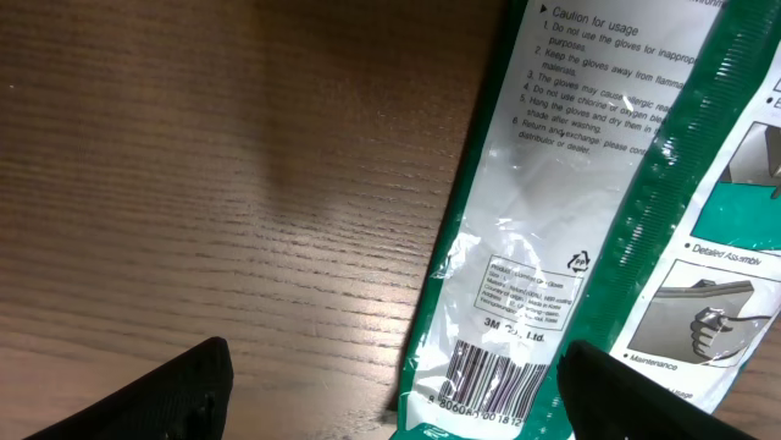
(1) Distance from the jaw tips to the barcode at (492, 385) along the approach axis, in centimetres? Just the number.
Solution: 4
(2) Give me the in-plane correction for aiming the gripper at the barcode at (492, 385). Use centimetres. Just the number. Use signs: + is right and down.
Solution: +4, +5
